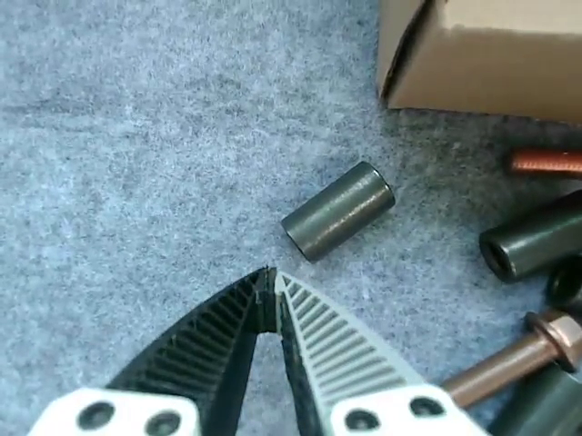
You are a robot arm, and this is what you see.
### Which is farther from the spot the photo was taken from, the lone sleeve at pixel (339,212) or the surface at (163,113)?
The surface at (163,113) is deeper.

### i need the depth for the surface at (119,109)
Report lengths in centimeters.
Depth: 14.5 cm.

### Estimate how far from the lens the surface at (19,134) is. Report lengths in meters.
0.148 m from the camera.

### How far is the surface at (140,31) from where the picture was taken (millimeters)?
That's 147 mm.

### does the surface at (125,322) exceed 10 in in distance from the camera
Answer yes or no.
no

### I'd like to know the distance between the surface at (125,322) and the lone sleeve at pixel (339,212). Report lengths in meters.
approx 0.082 m

